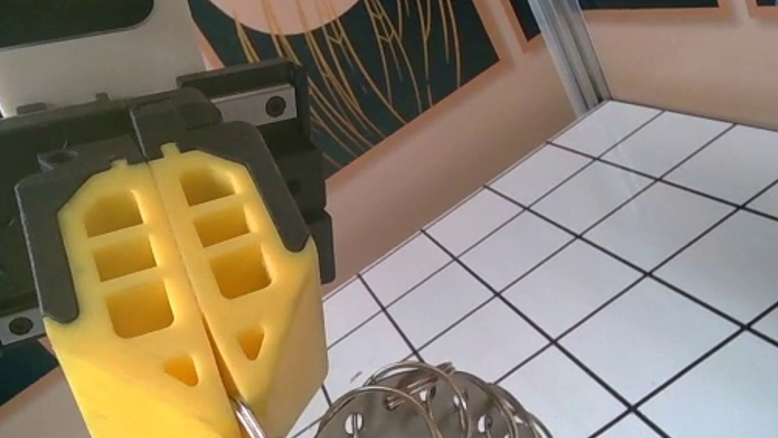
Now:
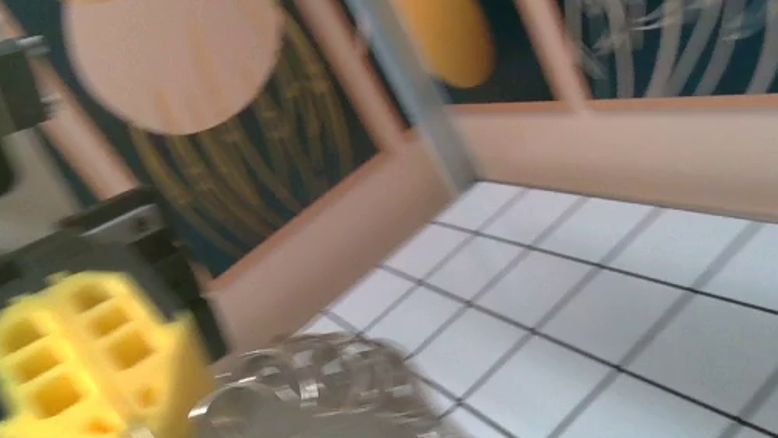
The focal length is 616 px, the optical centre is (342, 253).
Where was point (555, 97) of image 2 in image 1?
[713, 2]
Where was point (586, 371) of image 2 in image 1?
[703, 324]
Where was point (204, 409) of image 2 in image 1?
moved
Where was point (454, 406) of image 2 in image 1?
[548, 347]
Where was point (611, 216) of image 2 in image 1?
[762, 149]
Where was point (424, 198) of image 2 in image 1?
[542, 115]
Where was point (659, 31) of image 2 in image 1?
out of view
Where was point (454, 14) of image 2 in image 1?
out of view
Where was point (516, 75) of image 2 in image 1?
out of view
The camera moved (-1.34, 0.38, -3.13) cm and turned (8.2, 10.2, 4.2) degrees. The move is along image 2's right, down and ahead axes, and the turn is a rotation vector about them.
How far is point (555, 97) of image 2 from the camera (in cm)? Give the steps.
Same point in image 1: (713, 2)
Lens distortion: small
Corrected for the turn = (713, 2) rotated by (-8.2, -10.2, -4.2) degrees = (550, 96)
Parallax in x = 550 − 555 = -5 px, too small to triangulate
Estimated depth ≈ 69.7 cm
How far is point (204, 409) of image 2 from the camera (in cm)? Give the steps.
Same point in image 1: it moved, so can't triangulate
Estimated depth ≈ 14.7 cm
